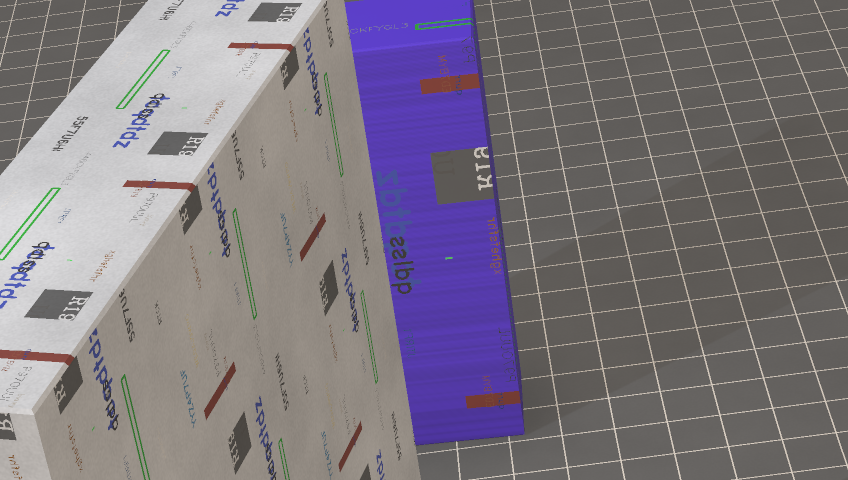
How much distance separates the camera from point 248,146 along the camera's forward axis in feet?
1.826

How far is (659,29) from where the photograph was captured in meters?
1.160

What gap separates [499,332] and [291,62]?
0.962 feet

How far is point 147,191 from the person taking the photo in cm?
52.6

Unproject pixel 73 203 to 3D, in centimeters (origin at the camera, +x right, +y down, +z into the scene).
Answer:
(-8.1, -0.8, 52.6)

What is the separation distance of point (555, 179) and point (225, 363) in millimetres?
511

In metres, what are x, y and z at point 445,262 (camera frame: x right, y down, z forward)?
(0.008, 0.008, 0.841)

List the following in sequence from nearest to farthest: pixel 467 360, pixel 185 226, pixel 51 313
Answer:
1. pixel 51 313
2. pixel 185 226
3. pixel 467 360

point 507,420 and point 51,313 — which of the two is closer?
point 51,313

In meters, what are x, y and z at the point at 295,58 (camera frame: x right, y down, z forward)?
(-0.033, -0.046, 0.584)

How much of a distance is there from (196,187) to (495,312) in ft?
1.103

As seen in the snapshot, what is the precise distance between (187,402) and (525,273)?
46.3 centimetres

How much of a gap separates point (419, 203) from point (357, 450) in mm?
198

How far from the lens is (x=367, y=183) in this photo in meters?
0.642

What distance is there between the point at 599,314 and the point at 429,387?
107 millimetres

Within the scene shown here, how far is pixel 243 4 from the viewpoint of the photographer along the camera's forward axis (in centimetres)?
60.6

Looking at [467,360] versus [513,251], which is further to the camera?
[513,251]

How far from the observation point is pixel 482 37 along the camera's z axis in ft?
3.863

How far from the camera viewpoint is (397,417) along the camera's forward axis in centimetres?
67.7

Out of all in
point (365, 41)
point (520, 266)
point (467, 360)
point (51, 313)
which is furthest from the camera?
point (520, 266)

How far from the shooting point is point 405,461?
0.686 metres

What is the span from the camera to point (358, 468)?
2.117ft

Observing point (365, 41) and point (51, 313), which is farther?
point (365, 41)
